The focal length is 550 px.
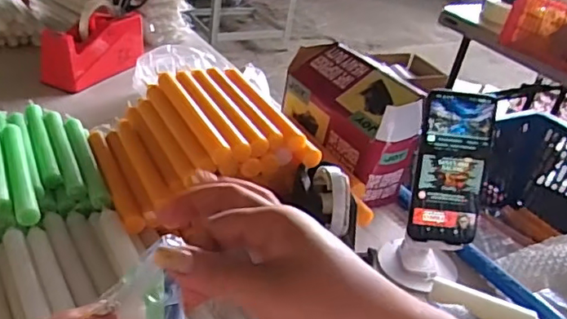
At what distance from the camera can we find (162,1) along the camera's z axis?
1.17m

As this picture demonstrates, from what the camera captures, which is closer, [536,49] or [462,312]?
[462,312]

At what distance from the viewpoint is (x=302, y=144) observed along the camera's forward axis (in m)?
0.65

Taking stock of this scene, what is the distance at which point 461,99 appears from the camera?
2.014 feet

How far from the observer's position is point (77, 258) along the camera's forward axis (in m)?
0.56

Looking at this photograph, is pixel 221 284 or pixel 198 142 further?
pixel 198 142

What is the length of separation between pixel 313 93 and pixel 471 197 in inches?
11.73

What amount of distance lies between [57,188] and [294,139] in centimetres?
28.7

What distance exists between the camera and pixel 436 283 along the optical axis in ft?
2.04

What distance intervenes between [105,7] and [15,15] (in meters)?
0.20

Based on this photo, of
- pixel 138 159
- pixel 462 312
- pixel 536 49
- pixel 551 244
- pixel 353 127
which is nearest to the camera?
pixel 462 312

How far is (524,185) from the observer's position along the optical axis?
1104 millimetres

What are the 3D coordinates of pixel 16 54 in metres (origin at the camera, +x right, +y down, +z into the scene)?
(-0.532, -0.207, 1.094)

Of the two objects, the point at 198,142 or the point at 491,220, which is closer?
the point at 198,142

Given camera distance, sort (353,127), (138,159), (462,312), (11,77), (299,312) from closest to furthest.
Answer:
(299,312)
(462,312)
(138,159)
(353,127)
(11,77)

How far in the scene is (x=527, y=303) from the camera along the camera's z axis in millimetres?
623

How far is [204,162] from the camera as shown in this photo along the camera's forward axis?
0.60 m

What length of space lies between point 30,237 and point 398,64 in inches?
93.48

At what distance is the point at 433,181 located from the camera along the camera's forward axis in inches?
24.33

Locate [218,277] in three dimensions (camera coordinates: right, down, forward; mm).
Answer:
(-31, 56, 257)

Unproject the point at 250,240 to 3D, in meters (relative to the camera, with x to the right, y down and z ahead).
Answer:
(-0.017, 0.041, 0.275)

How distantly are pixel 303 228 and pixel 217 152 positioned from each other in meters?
0.34

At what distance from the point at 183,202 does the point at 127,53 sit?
2.760 feet
